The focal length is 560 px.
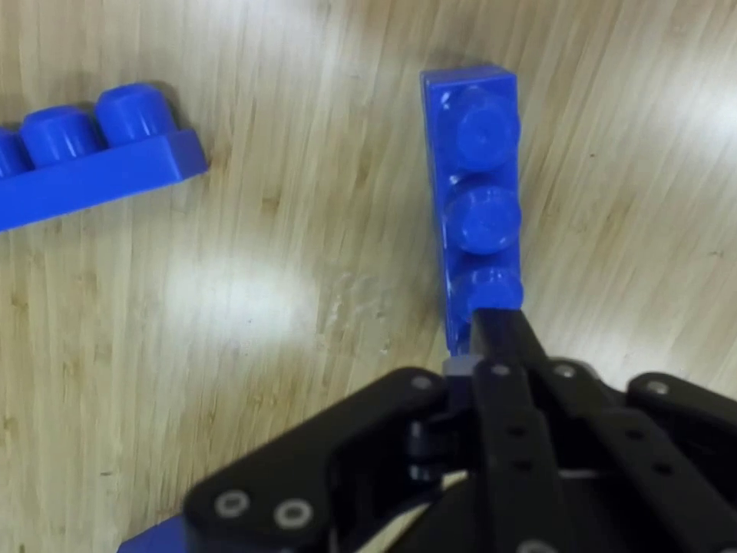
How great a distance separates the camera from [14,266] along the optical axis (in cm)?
27.2

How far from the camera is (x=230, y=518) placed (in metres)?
0.083

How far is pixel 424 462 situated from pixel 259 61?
17.7 cm

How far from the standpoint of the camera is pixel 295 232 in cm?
26.1

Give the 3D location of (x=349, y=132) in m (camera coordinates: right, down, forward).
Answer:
(-0.008, -0.061, 0.241)

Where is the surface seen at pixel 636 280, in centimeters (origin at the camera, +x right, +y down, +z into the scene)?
(13.1, 0.2, 26.8)

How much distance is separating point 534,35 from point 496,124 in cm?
6.7

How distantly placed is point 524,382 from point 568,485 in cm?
3.0

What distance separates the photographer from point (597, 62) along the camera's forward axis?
22.7cm

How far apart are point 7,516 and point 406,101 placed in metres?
0.326

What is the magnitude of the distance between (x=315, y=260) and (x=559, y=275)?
0.386ft

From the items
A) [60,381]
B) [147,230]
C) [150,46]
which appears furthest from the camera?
[60,381]

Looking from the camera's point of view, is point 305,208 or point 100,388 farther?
point 100,388

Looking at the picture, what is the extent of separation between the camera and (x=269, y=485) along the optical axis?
0.090 meters

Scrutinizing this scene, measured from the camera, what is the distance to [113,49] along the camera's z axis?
0.231 metres

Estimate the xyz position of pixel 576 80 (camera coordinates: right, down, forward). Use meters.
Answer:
(0.087, -0.082, 0.230)

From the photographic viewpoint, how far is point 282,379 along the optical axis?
0.971ft

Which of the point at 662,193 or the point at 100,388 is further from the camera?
the point at 100,388

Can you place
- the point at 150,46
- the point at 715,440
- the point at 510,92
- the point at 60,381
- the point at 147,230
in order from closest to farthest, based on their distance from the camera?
the point at 715,440 < the point at 510,92 < the point at 150,46 < the point at 147,230 < the point at 60,381

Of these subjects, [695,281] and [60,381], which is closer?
[695,281]

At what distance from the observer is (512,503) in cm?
7.7

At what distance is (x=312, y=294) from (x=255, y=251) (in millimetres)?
34

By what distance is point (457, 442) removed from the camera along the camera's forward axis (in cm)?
12.3
